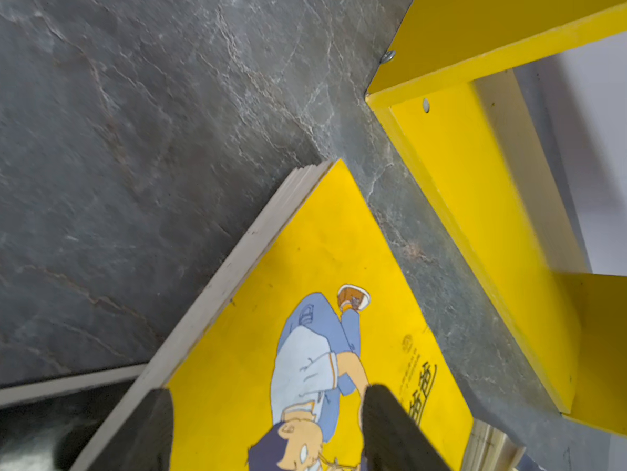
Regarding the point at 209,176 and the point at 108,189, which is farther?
the point at 209,176

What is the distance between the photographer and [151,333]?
5.38 inches

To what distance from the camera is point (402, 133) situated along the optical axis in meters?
0.25

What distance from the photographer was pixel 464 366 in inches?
13.06

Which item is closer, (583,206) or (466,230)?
(466,230)

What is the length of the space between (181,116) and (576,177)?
653mm

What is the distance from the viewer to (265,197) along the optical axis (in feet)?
0.58

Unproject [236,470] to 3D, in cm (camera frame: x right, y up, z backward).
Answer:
(-2.9, -8.0, -13.3)

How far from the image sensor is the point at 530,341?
414mm

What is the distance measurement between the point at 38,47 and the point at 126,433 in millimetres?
118

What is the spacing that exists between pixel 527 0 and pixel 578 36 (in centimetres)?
4.1

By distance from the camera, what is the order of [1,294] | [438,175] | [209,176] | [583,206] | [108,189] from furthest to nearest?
1. [583,206]
2. [438,175]
3. [209,176]
4. [108,189]
5. [1,294]

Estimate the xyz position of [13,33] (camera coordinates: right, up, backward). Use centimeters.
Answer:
(-10.0, 6.3, -10.0)

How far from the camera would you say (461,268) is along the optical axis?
330 millimetres

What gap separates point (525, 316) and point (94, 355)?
0.40 m

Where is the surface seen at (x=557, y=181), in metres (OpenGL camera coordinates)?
(0.332, 0.074, -0.546)

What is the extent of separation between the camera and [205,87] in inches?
5.97

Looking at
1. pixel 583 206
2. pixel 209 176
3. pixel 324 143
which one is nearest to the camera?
pixel 209 176

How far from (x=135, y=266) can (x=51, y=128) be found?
0.06 metres

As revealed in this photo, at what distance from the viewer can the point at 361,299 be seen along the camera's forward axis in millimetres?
179

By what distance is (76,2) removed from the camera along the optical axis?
0.11 metres

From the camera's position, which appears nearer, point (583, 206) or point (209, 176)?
point (209, 176)

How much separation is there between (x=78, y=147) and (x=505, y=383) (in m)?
0.42
